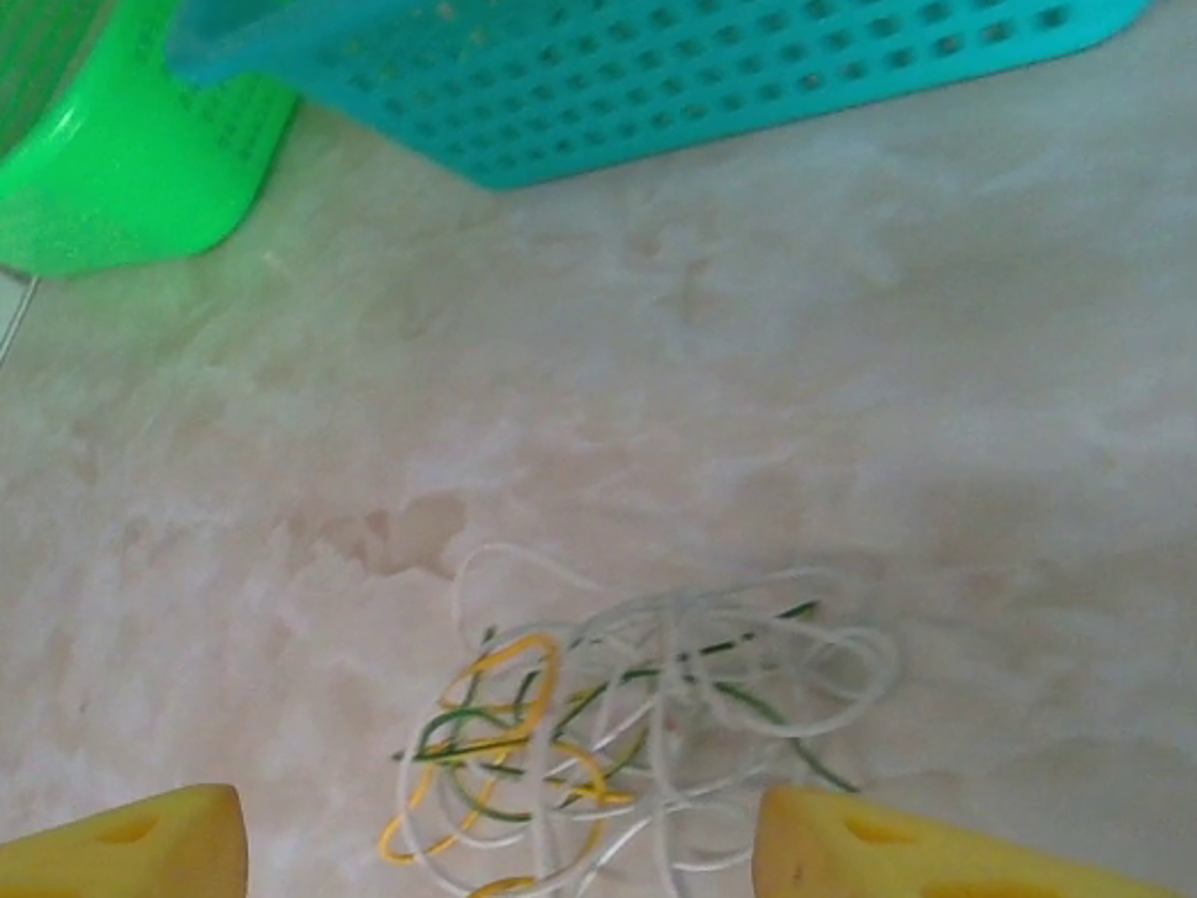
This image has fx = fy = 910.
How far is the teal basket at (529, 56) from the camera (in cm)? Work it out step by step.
Real size ≈ 21.9 cm
Opposite edges: (171, 58), (1044, 58)
Size in the image = 1044 − 171 = 873 px
Distance from the camera = focal length × real size / size in the image = 910 × 21.9 / 873 = 22.8 cm
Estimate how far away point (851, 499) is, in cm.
20.0
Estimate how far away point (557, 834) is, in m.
0.208
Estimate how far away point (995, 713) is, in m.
0.168
